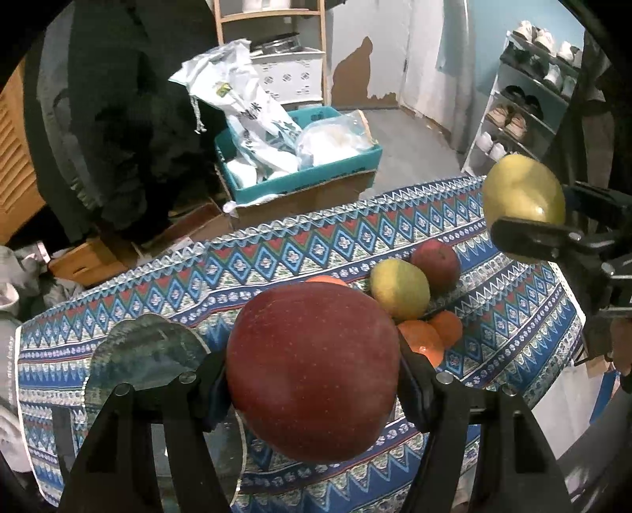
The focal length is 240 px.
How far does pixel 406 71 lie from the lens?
1261 millimetres

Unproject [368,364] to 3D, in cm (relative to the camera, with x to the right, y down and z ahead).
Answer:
(1.7, 3.2, 7.2)

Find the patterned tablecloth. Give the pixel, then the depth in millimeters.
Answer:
(277,253), 314 millimeters

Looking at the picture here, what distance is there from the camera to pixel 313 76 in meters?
0.544

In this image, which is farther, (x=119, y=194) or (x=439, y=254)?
(x=119, y=194)

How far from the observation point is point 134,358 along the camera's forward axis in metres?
0.224

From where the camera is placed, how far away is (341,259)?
326 mm

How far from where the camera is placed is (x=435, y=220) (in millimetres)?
371

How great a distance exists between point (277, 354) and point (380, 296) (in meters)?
0.209

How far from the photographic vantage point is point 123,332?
0.712 ft

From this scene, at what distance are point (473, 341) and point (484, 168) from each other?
3.767ft

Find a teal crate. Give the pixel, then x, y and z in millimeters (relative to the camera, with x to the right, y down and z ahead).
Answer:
[300, 174], at (-27, -181, 454)

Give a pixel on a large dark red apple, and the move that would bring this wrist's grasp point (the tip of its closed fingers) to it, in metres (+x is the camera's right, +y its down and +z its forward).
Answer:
[312, 347], offset (0.000, -0.010, -0.061)

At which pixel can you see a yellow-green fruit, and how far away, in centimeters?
[399,290], 24.8 centimeters

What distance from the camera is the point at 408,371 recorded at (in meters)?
0.079

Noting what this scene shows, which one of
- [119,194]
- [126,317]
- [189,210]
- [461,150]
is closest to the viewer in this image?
[126,317]

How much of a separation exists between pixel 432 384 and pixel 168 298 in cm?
32.6

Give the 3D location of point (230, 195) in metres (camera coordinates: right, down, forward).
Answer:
(-0.174, -0.145, 0.466)

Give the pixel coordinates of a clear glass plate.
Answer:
(150,355)

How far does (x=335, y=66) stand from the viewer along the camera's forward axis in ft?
3.787

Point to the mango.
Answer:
(523, 195)

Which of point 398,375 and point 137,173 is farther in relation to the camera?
point 137,173

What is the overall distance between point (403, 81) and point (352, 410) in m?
2.026
